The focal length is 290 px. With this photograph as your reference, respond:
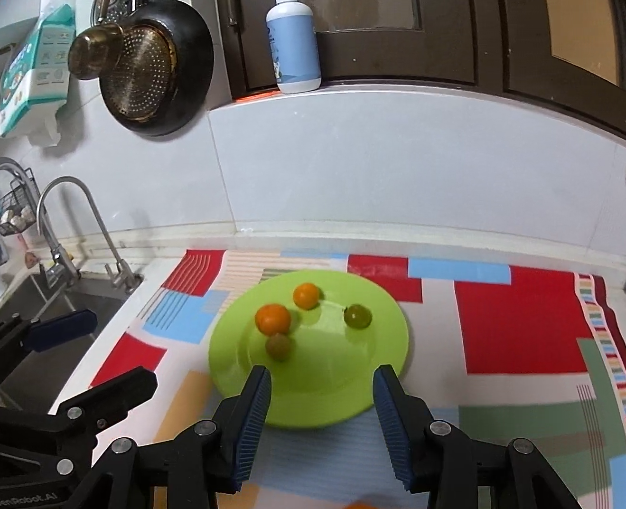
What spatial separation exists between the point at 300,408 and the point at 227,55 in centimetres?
48.9

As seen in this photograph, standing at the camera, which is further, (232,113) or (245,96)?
(245,96)

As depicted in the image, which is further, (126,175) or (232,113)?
(126,175)

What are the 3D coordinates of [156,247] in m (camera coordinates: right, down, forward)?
(-0.313, -0.022, 0.527)

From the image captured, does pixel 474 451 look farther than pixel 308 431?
No

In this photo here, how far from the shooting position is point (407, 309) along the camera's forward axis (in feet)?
1.13

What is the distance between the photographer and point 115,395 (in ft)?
0.31

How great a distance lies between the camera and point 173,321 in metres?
0.37

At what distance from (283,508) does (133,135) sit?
0.56 metres

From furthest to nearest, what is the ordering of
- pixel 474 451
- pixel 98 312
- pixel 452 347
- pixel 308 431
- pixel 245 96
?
pixel 98 312
pixel 245 96
pixel 452 347
pixel 308 431
pixel 474 451

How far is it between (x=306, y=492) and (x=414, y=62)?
50.4 centimetres

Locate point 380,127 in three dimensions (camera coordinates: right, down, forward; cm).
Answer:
(8.2, -15.9, 33.2)

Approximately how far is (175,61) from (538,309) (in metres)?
0.57

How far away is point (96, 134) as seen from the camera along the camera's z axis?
1.363 ft

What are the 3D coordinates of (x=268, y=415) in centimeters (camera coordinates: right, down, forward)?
(-4.1, 14.3, 23.1)

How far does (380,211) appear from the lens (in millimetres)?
398

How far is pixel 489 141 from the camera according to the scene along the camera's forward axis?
11.76 inches

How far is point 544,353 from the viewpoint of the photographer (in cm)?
25.0

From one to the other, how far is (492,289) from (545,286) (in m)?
0.09

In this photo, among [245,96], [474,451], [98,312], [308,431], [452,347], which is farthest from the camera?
[98,312]

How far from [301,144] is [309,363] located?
0.893 feet

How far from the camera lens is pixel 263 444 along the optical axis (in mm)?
221

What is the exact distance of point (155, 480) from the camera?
0.05 meters
